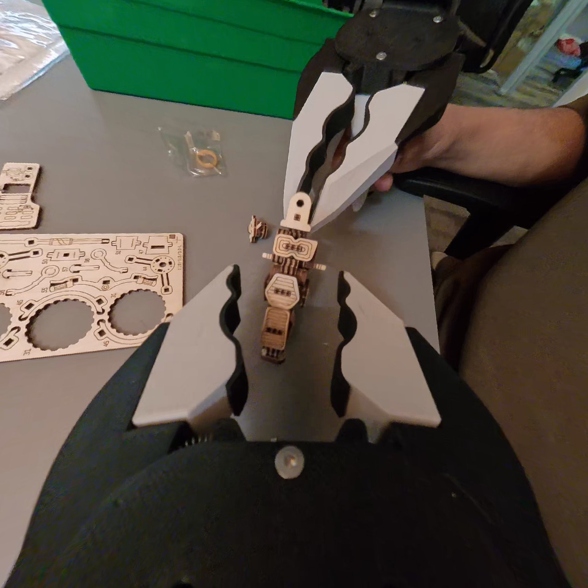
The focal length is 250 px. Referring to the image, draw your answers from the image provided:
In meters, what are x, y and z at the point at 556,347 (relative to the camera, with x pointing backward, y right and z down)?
(-0.167, 0.178, 0.036)

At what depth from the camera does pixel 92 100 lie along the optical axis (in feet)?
0.827

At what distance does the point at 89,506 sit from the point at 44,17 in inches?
20.58

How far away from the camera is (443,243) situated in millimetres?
1371

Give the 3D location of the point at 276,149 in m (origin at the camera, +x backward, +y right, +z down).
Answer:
(-0.279, -0.020, -0.163)

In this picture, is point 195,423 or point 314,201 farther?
point 314,201

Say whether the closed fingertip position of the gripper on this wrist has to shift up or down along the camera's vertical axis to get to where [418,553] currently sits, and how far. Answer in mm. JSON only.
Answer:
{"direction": "down", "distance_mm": 56}

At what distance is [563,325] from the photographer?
0.552ft

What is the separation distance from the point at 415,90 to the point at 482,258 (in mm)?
192

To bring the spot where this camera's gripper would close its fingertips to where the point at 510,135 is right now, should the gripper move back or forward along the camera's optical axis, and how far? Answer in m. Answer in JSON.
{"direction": "forward", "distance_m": 0.084}

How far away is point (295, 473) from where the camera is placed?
0.173ft

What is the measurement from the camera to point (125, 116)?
9.92 inches

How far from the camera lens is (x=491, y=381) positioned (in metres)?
0.180

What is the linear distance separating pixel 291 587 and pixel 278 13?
1.141ft

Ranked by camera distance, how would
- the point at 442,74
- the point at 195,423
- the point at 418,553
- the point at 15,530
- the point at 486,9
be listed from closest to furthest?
1. the point at 418,553
2. the point at 195,423
3. the point at 15,530
4. the point at 442,74
5. the point at 486,9

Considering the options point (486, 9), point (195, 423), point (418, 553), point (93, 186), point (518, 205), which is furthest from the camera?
point (486, 9)

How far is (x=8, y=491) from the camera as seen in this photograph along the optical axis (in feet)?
0.382

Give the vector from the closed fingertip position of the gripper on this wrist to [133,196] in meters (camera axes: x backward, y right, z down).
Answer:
(-0.056, -0.136, -0.068)

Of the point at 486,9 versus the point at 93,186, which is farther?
the point at 486,9

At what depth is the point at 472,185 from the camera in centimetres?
26.8

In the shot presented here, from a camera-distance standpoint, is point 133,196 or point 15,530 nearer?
point 15,530

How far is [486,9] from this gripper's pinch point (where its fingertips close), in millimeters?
2197

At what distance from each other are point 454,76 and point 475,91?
3.648 metres

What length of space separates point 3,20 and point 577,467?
2.164ft

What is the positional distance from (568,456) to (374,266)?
6.78 inches

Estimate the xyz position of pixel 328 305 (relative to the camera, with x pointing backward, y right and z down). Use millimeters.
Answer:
(-200, 28, 10)

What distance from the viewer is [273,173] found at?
0.853 feet
